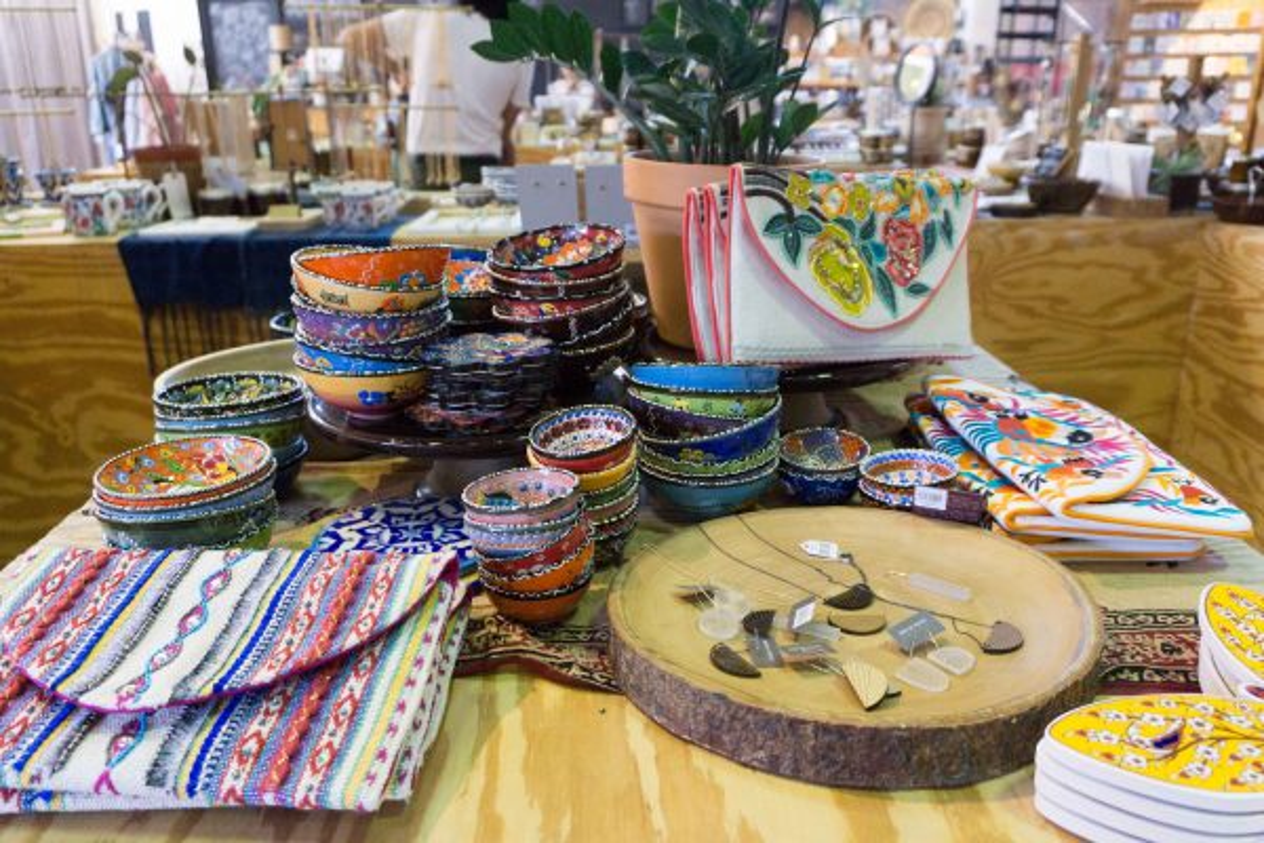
How far off is the colorful hand-painted bowl @ (182, 471) from whoever took this picture? Report lengths in m. Digits only. 1.33
Identify the one closer to the camera: the wooden slab tray @ (824, 700) or the floral embroidered clutch purse @ (828, 266). wooden slab tray
I need the depth offset of the terracotta flower pot @ (666, 232) relative to the red patterned bowl @ (540, 601), please. Report lengths in m. Digits only. 0.38
